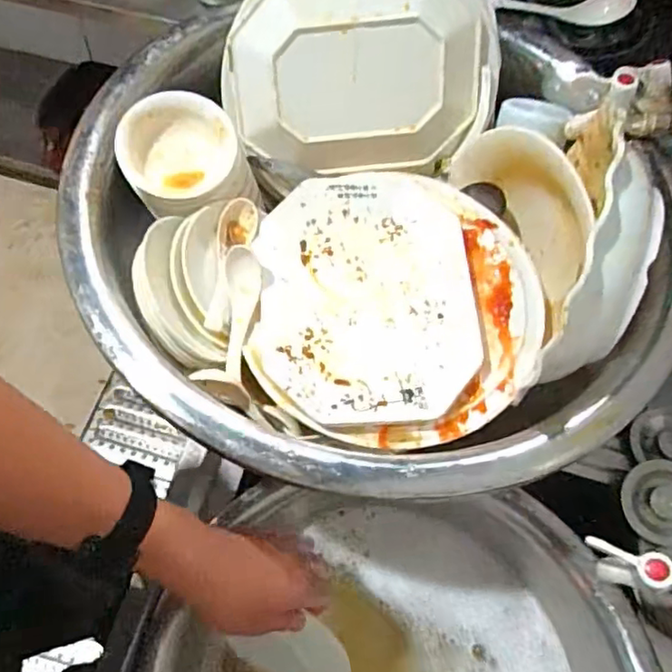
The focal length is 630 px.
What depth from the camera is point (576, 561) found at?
2.082ft

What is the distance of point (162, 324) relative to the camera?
55.9cm

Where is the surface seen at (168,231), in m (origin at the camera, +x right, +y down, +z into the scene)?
(-0.162, -0.100, 0.594)

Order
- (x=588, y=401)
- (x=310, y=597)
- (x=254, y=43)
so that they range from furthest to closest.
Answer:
(x=254, y=43) > (x=588, y=401) > (x=310, y=597)

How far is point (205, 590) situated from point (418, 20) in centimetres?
55.1

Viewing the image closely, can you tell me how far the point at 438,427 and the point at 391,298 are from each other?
132mm

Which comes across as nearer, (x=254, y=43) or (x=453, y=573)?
(x=254, y=43)

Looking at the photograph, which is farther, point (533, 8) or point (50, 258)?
point (50, 258)

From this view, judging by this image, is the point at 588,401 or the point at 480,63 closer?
the point at 588,401

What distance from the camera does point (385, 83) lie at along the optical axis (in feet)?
2.132

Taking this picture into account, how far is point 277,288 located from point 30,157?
1.402 m

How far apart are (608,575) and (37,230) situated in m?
1.703

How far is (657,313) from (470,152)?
0.831ft

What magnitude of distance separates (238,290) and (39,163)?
137.1cm

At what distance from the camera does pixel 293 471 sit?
1.521 ft

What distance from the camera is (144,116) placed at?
0.610 meters

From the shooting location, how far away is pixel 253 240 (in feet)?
2.061

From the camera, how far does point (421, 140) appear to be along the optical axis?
68.6 centimetres

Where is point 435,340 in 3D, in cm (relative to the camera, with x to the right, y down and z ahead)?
(9.2, 0.4, 59.2)

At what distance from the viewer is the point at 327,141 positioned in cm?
67.6

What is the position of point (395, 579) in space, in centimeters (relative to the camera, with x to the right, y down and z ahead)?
(6.5, 26.7, 69.0)

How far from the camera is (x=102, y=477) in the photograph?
375 millimetres

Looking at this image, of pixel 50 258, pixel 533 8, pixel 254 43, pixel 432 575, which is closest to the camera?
pixel 254 43
